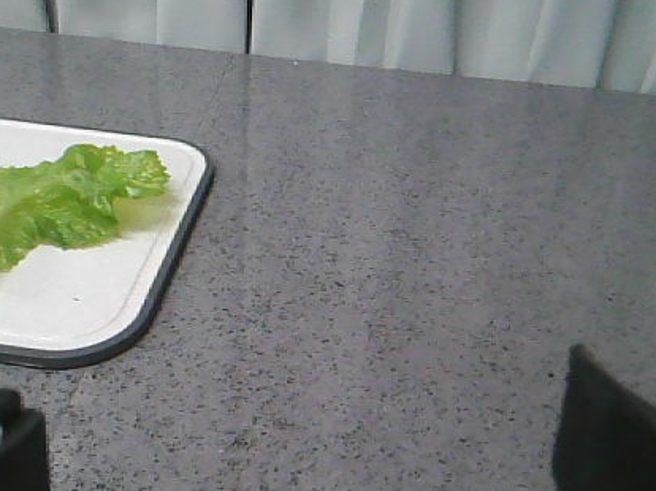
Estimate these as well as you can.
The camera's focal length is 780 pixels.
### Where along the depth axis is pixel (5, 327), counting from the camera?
Approx. 39.7 centimeters.

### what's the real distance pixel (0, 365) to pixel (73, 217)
Approx. 11.4 centimeters.

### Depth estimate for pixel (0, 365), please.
Approx. 38.3 centimeters.

